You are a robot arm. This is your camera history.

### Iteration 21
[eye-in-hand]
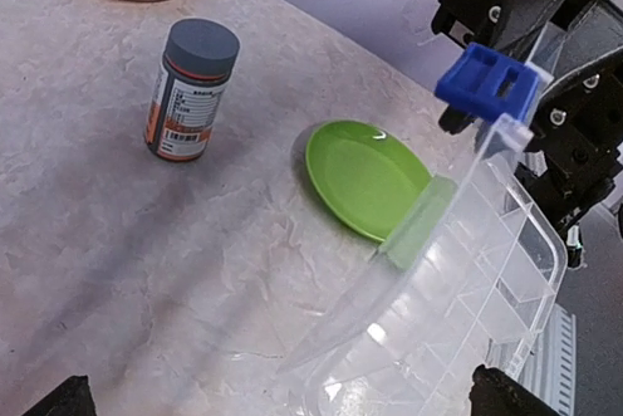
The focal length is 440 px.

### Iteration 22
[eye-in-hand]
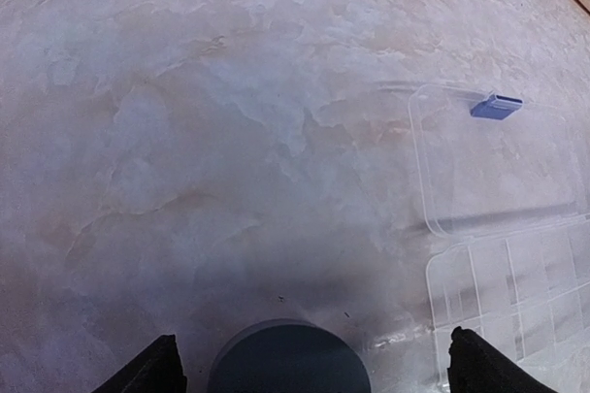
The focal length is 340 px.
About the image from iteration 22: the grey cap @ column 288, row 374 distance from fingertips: 11 millimeters
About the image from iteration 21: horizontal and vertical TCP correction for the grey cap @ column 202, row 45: Left: 51 millimeters / up: 43 millimeters
